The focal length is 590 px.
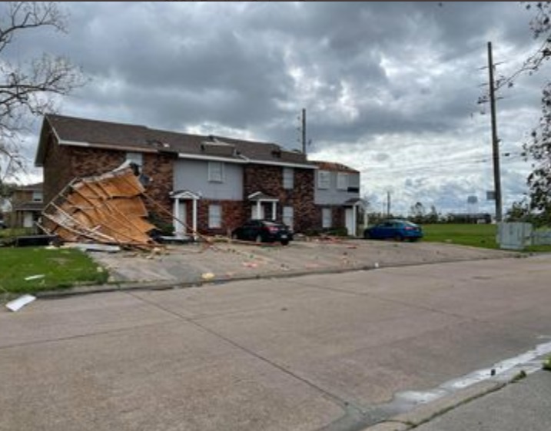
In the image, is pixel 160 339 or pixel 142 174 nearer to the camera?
pixel 160 339

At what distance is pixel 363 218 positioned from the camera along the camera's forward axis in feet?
193

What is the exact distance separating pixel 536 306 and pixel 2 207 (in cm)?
5855

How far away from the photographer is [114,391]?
229 inches

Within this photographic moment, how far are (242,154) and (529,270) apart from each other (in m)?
22.9

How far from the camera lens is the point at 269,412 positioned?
5336 millimetres

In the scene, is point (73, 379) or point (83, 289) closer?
point (73, 379)

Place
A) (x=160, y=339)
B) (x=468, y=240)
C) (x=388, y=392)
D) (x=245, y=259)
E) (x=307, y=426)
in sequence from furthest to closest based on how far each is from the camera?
(x=468, y=240) > (x=245, y=259) > (x=160, y=339) > (x=388, y=392) > (x=307, y=426)

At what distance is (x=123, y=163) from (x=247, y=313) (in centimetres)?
2431

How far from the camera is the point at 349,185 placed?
155ft

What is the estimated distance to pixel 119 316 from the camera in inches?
405

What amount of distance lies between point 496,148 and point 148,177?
22274 millimetres

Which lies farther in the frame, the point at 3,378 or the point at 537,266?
the point at 537,266

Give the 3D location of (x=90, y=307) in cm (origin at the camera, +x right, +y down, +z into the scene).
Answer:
(-362, 180, 1150)

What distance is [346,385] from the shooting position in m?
6.25

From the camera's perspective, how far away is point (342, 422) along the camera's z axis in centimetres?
519

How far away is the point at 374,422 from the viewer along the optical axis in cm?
521

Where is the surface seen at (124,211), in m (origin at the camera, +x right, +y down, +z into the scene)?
(-7.30, -0.19, 28.47)

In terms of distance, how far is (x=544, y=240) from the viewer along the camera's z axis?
38.8 meters

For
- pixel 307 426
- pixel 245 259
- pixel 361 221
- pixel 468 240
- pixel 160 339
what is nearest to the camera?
pixel 307 426

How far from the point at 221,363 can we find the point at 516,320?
5.95 metres

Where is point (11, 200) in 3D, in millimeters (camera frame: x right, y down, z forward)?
(-20765, -1147, 46156)

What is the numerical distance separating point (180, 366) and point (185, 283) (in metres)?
9.09
